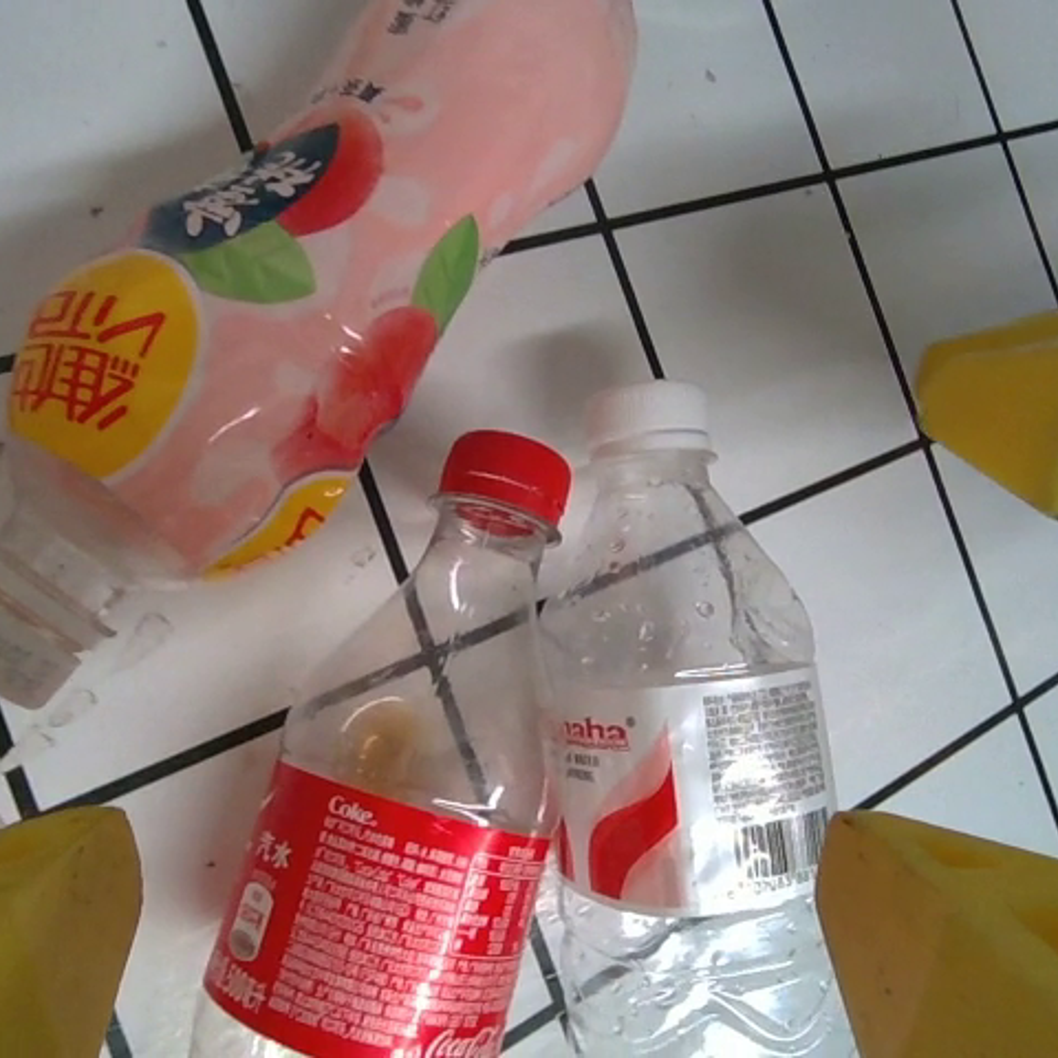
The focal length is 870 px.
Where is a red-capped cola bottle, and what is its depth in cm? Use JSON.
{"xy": [406, 838], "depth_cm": 15.8}
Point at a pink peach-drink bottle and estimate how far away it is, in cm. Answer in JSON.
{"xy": [318, 289], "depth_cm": 16.0}
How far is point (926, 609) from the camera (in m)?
0.298
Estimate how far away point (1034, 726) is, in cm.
31.1
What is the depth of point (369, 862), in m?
0.157
